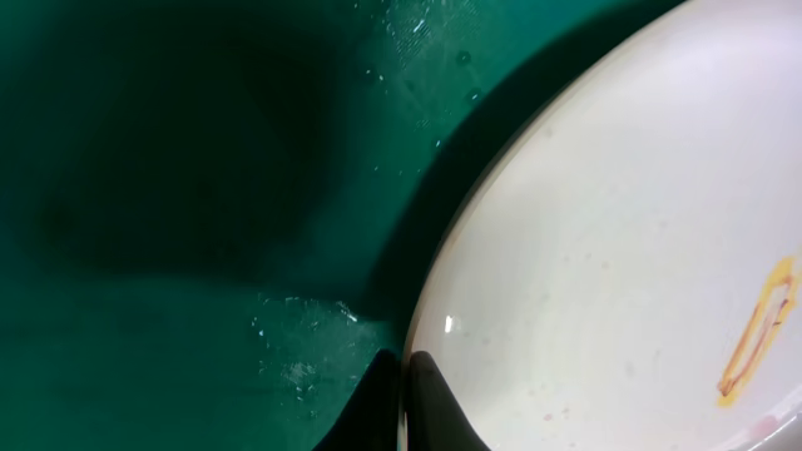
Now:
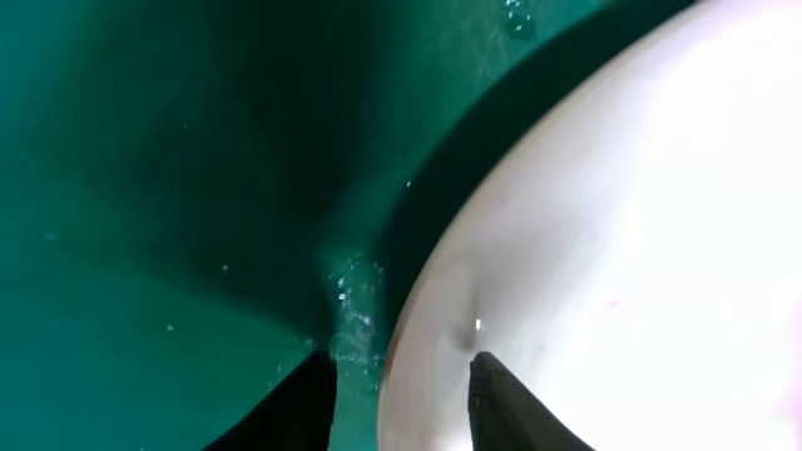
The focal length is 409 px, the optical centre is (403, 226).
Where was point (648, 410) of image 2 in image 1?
[582, 389]
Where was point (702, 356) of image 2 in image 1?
[619, 332]
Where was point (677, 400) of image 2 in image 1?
[607, 375]
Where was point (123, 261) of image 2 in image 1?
[44, 336]
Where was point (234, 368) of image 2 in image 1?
[177, 418]
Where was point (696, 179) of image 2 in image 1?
[571, 176]
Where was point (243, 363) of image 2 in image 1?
[185, 412]
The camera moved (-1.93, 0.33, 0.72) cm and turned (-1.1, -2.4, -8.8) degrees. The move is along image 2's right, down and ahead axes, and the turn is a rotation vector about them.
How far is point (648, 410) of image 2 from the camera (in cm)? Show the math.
Match in image 1: (582, 389)
Lens distortion: small
Without the rotation = (582, 389) rotated by (1.1, 2.4, 8.8) degrees = (574, 410)
Parallax in x = 574 - 648 = -74 px
Pixels from centre = 574 - 403 = 171 px
Depth = (focal length · move right - pixels from centre · move ahead) / parallax = (409 · (-1.93) - 171 · 0.72) / (-74) = (-789.37 - 123.12) / (-74) = -912.49 / (-74) = 12.3 cm
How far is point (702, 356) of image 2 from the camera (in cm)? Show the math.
Match in image 1: (619, 332)
Lens distortion: small
Without the rotation = (619, 332) rotated by (1.1, 2.4, 8.8) degrees = (621, 360)
Parallax in x = 621 - 702 = -81 px
Pixels from centre = 621 - 403 = 218 px
Depth = (focal length · move right - pixels from centre · move ahead) / parallax = (409 · (-1.93) - 218 · 0.72) / (-81) = (-789.37 - 156.96) / (-81) = -946.33 / (-81) = 11.7 cm
